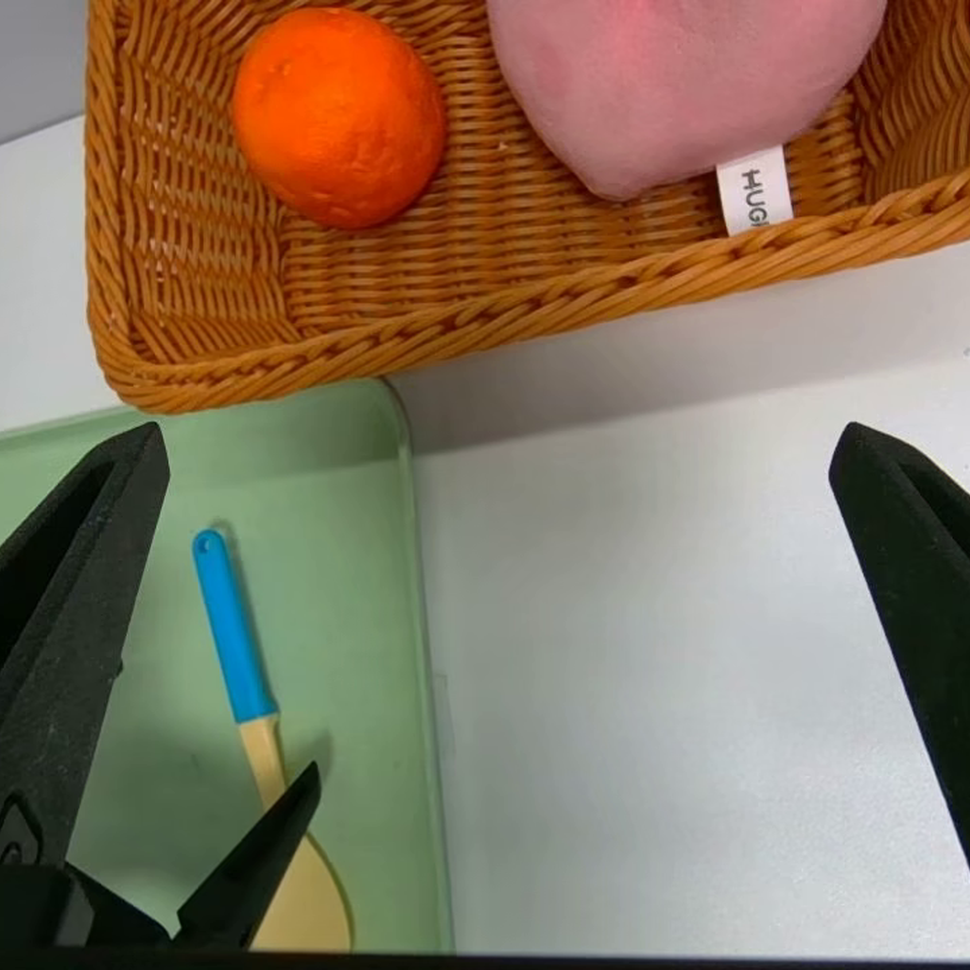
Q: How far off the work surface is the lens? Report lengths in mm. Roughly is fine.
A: around 318 millimeters
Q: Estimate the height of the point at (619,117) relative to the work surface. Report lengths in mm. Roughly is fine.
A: around 69 millimeters
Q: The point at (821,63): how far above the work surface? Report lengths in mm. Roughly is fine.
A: around 70 millimeters
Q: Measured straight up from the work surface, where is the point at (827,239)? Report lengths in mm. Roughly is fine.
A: around 86 millimeters
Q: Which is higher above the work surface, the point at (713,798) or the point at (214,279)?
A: the point at (214,279)
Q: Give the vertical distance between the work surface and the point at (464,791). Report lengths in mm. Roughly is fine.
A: around 0 millimeters
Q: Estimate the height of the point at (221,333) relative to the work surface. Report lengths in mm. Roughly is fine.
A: around 49 millimeters
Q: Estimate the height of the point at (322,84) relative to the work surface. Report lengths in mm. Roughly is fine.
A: around 88 millimeters
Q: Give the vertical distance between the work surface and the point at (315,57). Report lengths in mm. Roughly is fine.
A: around 90 millimeters
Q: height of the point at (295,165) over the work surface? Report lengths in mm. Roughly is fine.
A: around 78 millimeters
